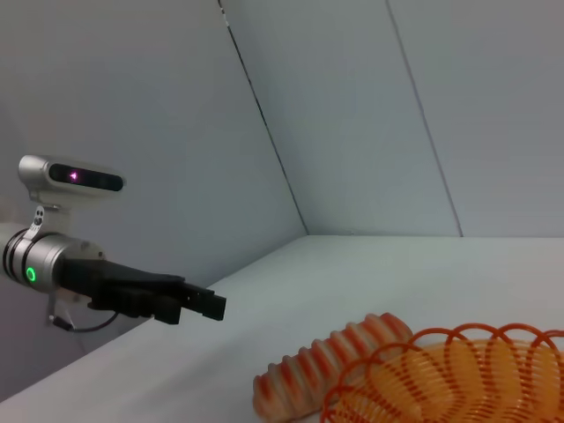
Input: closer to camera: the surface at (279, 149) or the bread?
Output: The bread.
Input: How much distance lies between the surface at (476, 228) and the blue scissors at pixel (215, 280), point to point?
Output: I can't find the blue scissors in this picture.
